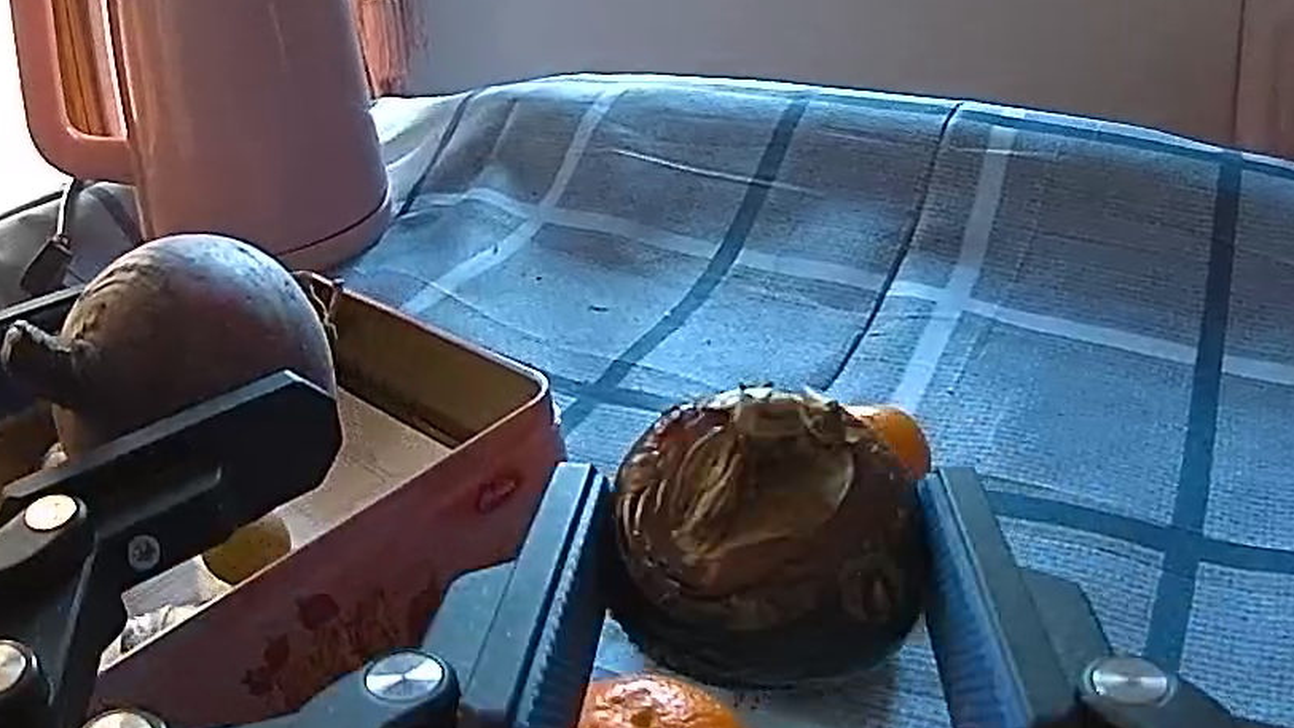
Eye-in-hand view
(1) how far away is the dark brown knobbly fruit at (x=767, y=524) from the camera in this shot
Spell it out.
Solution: Four inches.
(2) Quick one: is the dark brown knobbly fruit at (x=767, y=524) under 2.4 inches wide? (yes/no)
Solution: Yes.
